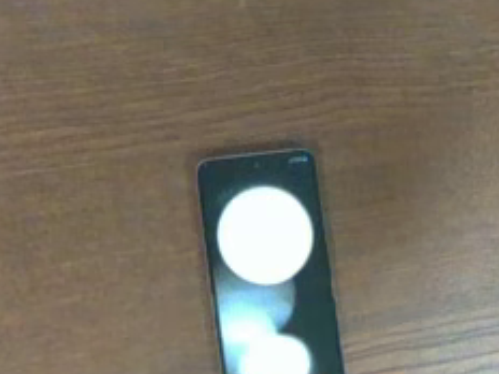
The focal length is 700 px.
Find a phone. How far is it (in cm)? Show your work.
Pixel: (261, 185)
Edge pixels: (214, 305), (331, 290)
Apparent size = √((331 - 214)² + (305 - 290)²) = 118 px
True size ≈ 6.9 cm
Depth = focal length × true size / apparent size = 700 × 6.9 / 118 = 40.9 cm
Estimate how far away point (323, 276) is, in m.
0.411
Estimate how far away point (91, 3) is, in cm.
40.4
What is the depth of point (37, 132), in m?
0.388
